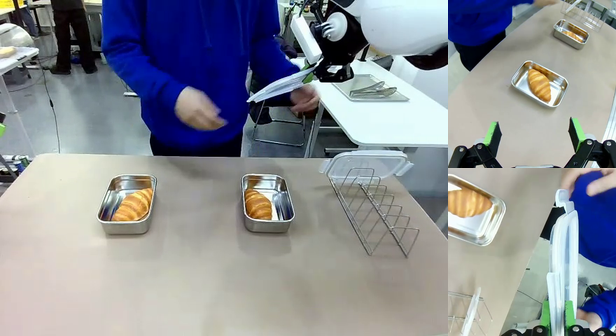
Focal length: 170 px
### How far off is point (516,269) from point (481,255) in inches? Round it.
5 inches.

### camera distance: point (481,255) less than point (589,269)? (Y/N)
Y.

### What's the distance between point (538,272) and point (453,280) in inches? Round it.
56 inches.

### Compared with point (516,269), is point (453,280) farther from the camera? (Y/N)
N.

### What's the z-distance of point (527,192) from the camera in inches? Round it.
19 inches.

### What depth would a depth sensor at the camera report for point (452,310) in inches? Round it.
18 inches.

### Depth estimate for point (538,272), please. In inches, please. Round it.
72 inches.

